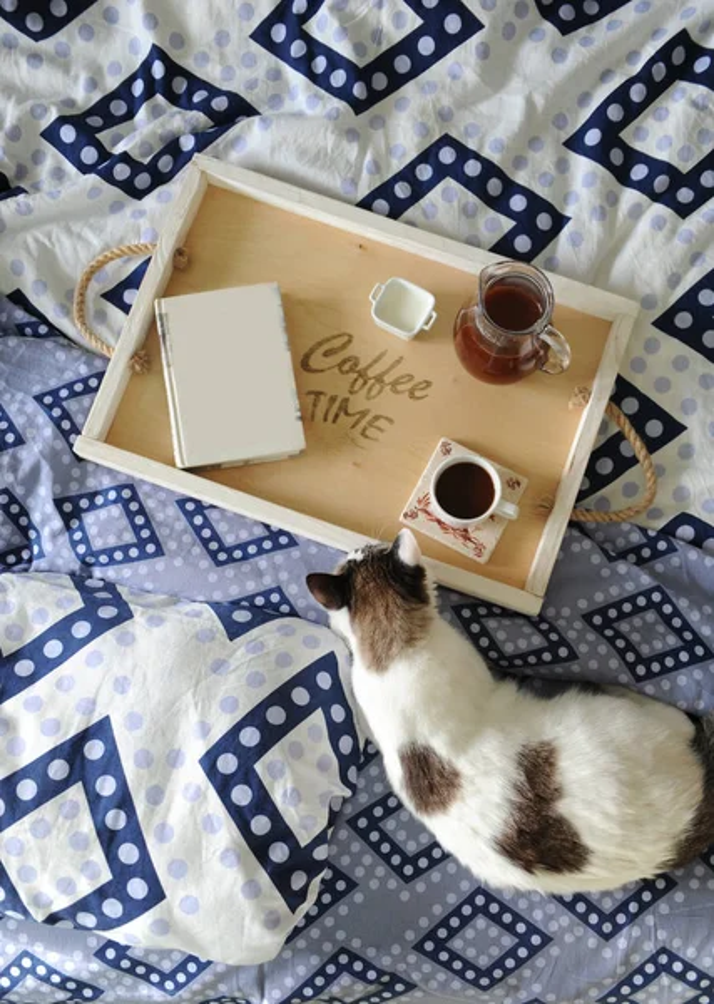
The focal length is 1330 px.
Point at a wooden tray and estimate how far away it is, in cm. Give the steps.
Position in the image: (341, 372)
Endpoints: (146, 281), (582, 472)
Span in the image = √((582 − 146)² + (472 − 281)²) = 476 px
Real span ≈ 49.6 cm
Depth = focal length × real span ÷ span in the image = 1330 × 49.6 ÷ 476 = 138.6 cm
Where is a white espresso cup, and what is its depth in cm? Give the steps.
Position in the image: (469, 492)
Endpoints: (432, 477), (519, 511)
Span in the image = √((519 − 432)² + (511 − 477)²) = 93 px
Real span ≈ 9.5 cm
Depth = focal length × real span ÷ span in the image = 1330 × 9.5 ÷ 93 = 135.9 cm
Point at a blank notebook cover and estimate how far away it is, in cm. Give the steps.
Position in the image: (229, 377)
Endpoints: (214, 291), (244, 462)
Span in the image = √((244 − 214)² + (462 − 291)²) = 174 px
Real span ≈ 17.8 cm
Depth = focal length × real span ÷ span in the image = 1330 × 17.8 ÷ 174 = 136.1 cm
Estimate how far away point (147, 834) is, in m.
1.247
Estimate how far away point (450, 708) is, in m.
1.256
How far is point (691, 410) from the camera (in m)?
1.402
